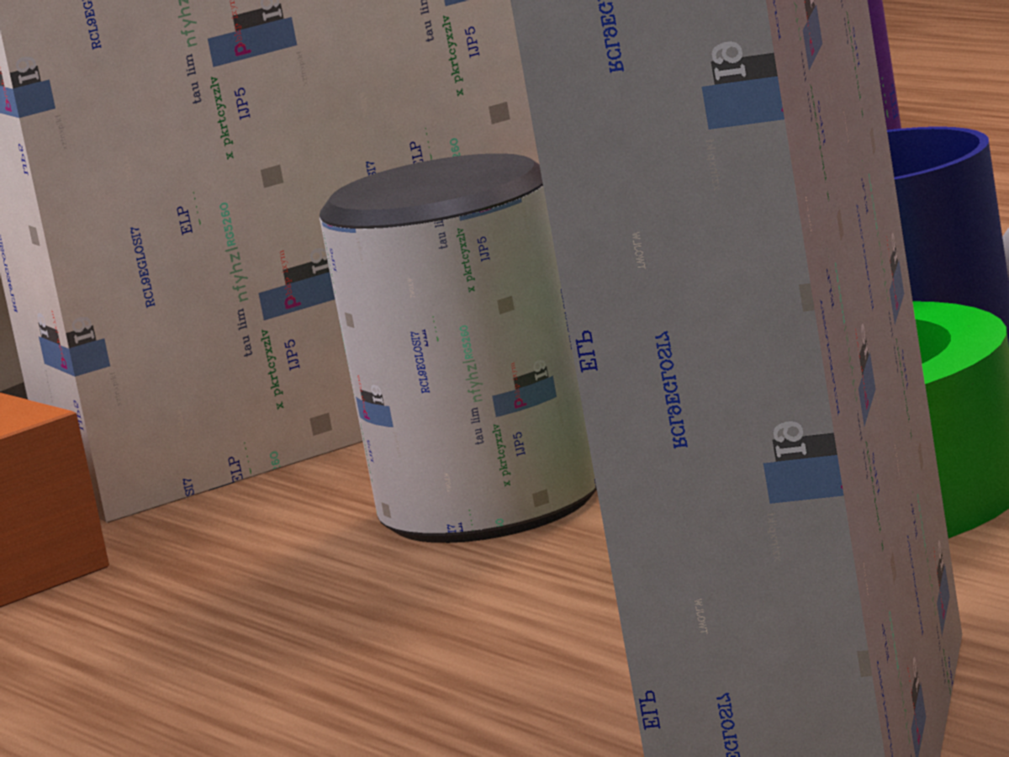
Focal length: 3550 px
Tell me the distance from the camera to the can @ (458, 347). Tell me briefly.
Estimated at 110.2 centimetres.

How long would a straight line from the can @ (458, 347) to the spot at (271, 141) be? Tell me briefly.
Roughly 15.3 centimetres in a straight line.

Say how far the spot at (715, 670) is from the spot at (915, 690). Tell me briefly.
8.2 centimetres or so.

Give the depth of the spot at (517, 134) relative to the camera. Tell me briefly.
Roughly 126.5 centimetres from the viewpoint.

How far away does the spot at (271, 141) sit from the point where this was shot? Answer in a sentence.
It's roughly 122.0 centimetres from the lens.

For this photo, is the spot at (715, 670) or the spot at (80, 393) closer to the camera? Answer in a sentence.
The nearer one is the spot at (715, 670).

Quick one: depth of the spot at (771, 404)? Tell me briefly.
Maybe 76.9 centimetres.

